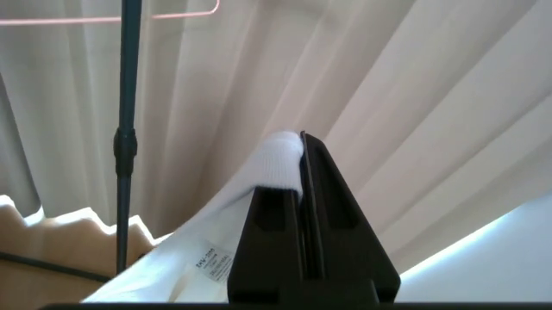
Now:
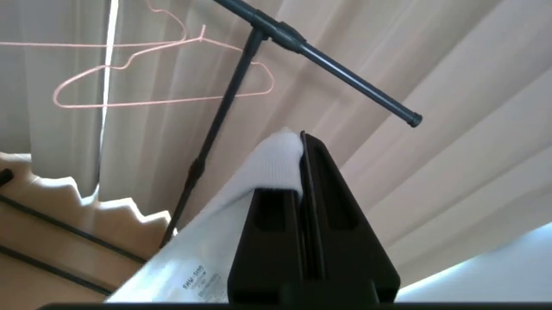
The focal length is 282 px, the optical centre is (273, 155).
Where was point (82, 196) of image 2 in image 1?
[24, 216]
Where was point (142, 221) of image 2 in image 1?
[109, 233]
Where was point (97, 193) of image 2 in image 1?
[43, 208]
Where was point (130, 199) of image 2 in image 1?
[89, 209]
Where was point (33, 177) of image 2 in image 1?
out of view
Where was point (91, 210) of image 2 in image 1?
[40, 230]
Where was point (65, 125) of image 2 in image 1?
out of view
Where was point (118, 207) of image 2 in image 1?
[76, 222]
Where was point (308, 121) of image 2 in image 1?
[285, 60]
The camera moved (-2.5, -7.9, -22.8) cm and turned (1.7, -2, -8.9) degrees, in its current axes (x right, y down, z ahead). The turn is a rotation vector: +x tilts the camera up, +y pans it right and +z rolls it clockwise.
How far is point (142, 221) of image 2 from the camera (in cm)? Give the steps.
Same point in image 1: (109, 233)
Lens distortion: small
Without the rotation = (109, 233) rotated by (-1.7, 2, 8.9) degrees = (110, 215)
Parallax in x = 110 - 142 = -32 px
Pixels from centre = 110 - 273 = -163 px
Depth = (focal length * move right - pixels from centre * move ahead) / parallax = (282 * (-2.5) - (-163) * (-22.8)) / (-32) = (-705 - 3716.4) / (-32) = -4421.4 / (-32) = 138.2 cm
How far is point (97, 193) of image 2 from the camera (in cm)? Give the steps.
Same point in image 1: (43, 208)
Lens distortion: small
Without the rotation = (43, 208) rotated by (-1.7, 2, 8.9) degrees = (52, 180)
Parallax in x = 52 - 97 = -45 px
Pixels from centre = 52 - 273 = -221 px
Depth = (focal length * move right - pixels from centre * move ahead) / parallax = (282 * (-2.5) - (-221) * (-22.8)) / (-45) = (-705 - 5038.8) / (-45) = -5743.8 / (-45) = 127.6 cm
